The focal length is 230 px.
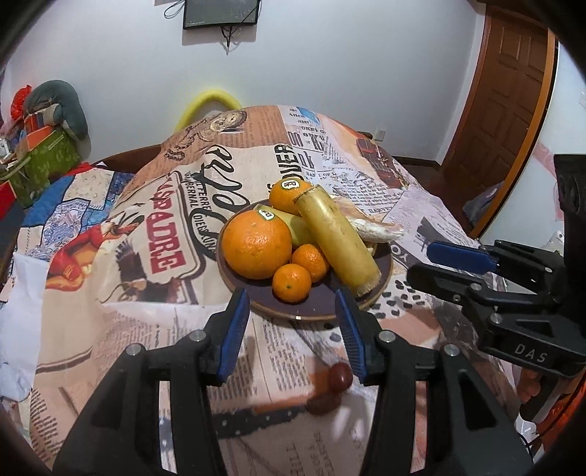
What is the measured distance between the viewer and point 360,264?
0.598 ft

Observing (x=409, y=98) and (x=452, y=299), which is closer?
(x=452, y=299)

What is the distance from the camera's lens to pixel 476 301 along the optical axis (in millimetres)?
84

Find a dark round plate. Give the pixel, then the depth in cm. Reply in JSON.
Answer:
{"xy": [314, 311], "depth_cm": 18.2}

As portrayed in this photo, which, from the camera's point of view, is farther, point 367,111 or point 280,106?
point 367,111

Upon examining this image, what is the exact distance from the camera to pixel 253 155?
402 millimetres

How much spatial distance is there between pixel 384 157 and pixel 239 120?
381mm

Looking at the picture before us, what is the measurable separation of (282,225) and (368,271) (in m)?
0.087

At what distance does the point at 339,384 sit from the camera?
0.143 meters

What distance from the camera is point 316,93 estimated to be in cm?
124.4

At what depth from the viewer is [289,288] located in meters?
0.183

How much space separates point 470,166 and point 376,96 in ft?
3.611

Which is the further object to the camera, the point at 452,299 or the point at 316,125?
the point at 316,125

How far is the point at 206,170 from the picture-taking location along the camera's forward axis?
33.9 cm

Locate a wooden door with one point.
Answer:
[505, 91]

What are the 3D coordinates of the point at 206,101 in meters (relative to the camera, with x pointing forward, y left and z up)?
(1.063, 0.507, 0.782)

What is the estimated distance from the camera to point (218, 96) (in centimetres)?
106.1

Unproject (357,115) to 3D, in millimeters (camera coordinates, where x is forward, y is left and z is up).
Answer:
(1431, -465, 882)

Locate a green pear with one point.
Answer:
(293, 227)

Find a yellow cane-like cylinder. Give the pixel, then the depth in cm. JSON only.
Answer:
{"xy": [337, 241], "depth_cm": 18.9}

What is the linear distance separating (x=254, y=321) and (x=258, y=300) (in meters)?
0.020
